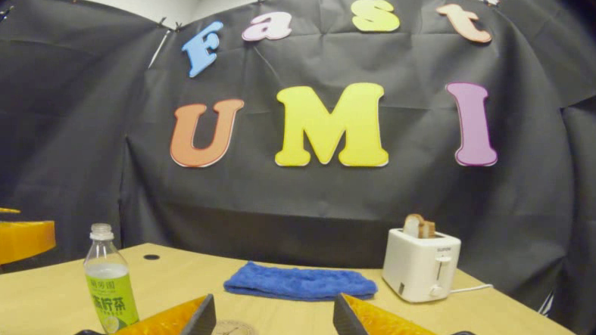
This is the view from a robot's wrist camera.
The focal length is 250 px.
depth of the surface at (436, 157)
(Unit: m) About 0.653m
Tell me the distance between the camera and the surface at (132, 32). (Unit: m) About 1.064m
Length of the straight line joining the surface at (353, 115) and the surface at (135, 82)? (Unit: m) About 1.196m
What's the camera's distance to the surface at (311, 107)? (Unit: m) About 0.834m
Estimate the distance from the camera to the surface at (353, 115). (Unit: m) About 0.783m
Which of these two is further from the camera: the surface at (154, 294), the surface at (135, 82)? The surface at (135, 82)
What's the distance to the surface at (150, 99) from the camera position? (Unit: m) About 1.093m
